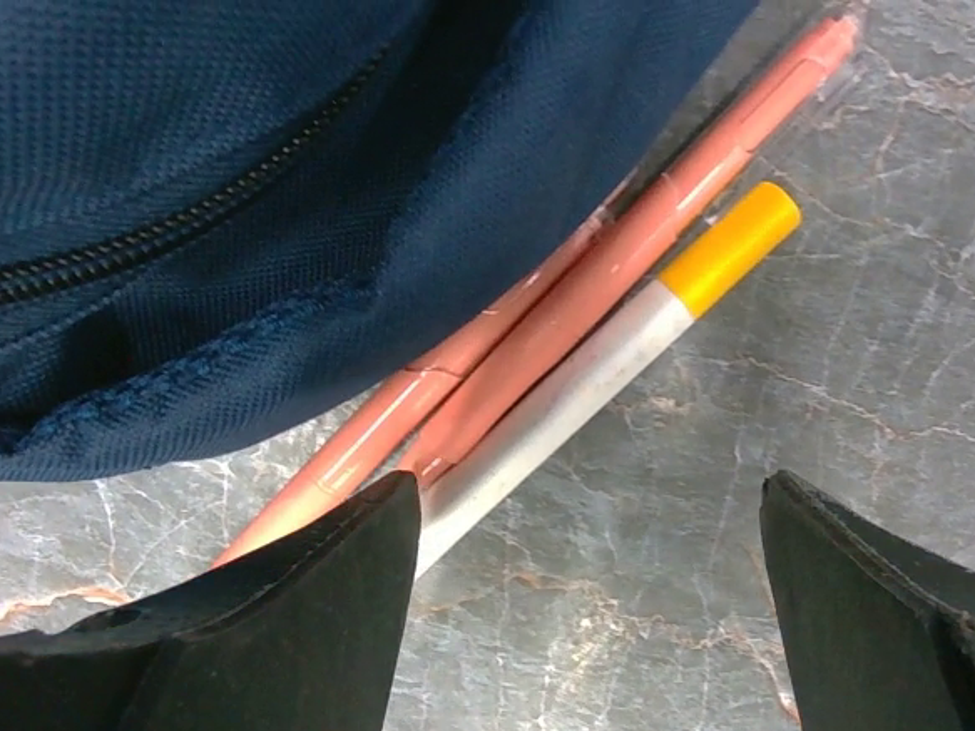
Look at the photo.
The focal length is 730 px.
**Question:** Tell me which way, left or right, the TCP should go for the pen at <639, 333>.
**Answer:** right

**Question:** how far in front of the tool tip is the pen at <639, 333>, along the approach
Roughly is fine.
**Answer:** roughly 27 mm

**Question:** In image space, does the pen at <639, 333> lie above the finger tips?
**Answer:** yes

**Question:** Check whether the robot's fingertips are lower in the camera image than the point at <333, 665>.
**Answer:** no

